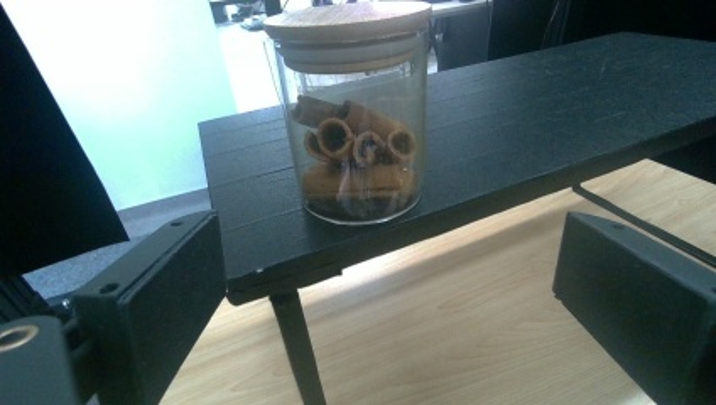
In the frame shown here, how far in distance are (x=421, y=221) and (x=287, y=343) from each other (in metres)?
0.088

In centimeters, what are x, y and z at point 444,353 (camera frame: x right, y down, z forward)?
(8.4, 14.4, 34.5)

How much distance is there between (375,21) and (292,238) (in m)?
0.095

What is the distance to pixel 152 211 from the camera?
65.22 inches

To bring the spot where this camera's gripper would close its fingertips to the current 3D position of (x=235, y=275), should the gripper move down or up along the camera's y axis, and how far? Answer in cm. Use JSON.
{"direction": "down", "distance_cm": 2.3}

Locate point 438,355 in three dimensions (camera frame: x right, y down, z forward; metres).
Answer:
(0.078, 0.145, 0.344)

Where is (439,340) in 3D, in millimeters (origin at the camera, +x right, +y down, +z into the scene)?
(82, 136, 358)

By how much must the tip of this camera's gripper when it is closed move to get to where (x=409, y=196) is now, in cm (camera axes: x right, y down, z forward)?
(1.4, -0.9, 5.9)

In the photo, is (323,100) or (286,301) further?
(286,301)

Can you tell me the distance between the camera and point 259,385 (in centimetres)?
33.4

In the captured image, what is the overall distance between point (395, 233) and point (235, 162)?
0.397 ft

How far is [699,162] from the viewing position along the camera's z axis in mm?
817

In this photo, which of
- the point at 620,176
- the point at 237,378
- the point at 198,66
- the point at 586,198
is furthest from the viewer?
the point at 198,66

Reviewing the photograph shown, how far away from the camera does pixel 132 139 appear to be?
149.1cm

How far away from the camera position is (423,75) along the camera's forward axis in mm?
146

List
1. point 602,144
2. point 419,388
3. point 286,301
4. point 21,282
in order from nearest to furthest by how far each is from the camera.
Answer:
point 286,301 → point 602,144 → point 419,388 → point 21,282

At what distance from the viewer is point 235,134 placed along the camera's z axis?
0.894 feet

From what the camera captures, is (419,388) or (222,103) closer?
(419,388)

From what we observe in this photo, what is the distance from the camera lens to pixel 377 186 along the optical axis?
0.520 ft

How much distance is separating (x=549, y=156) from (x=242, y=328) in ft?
1.100

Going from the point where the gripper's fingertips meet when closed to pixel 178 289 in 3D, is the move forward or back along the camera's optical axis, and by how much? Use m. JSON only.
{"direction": "back", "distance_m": 0.039}

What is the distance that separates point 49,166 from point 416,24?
1259 millimetres

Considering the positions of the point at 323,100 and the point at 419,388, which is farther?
the point at 419,388

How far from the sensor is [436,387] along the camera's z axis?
0.319 metres

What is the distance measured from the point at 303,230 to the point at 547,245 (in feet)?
1.279

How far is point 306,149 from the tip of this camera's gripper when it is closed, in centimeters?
6.2

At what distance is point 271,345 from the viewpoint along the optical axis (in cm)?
36.9
